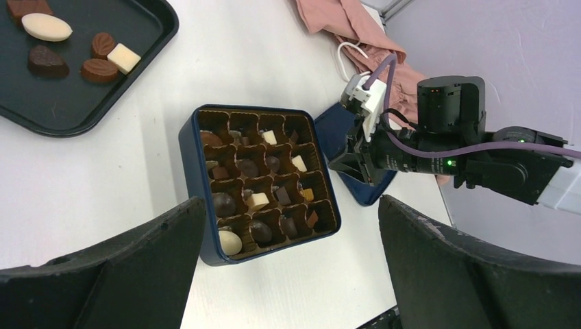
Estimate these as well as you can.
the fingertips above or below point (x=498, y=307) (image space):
above
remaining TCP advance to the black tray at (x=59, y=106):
16.3 cm
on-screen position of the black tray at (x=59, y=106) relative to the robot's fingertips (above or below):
above
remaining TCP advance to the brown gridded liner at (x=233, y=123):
21.2 cm
